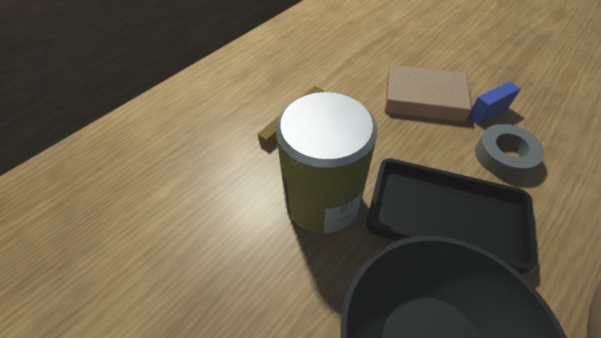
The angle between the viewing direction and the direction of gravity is 36°.
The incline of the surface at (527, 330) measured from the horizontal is 55°.
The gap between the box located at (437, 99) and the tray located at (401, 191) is 8.3 cm.
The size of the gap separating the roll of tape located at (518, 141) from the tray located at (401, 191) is 2.3 cm.
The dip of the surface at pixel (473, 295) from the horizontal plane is 46°.
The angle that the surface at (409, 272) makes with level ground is 48°.
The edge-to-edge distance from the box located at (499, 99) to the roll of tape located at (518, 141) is 1.8 cm.
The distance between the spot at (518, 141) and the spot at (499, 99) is 4.9 cm.
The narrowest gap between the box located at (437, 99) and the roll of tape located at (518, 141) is 2.8 cm.
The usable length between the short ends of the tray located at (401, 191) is 13.0 cm.
